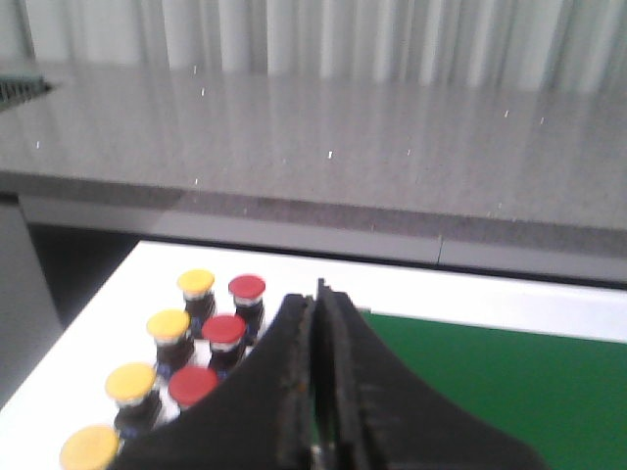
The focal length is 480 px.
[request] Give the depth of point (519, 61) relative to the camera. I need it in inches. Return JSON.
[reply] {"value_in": 42.7}
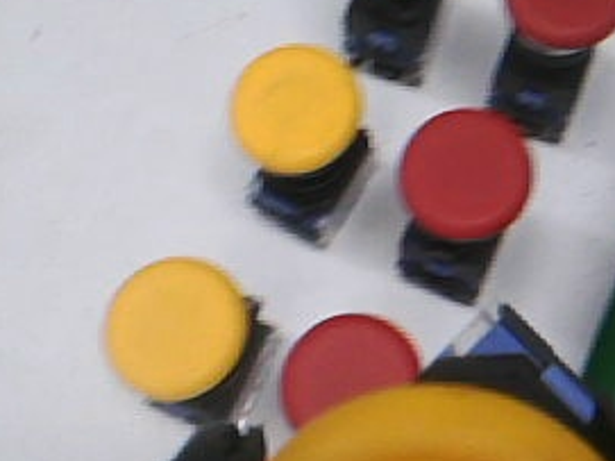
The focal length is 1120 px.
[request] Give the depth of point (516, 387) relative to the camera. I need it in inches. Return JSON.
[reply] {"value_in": 5.4}
